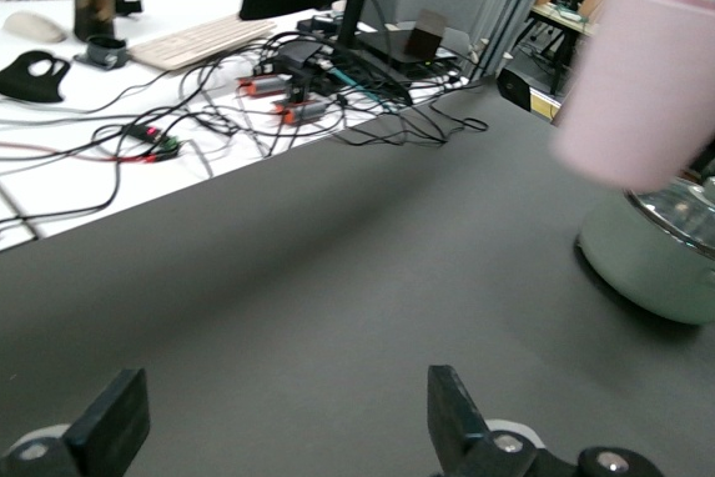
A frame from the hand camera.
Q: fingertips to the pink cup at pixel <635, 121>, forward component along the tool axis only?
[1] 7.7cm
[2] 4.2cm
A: [1] 7.7cm
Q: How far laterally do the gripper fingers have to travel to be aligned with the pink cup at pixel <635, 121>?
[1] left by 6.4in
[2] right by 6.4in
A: [2] right by 6.4in
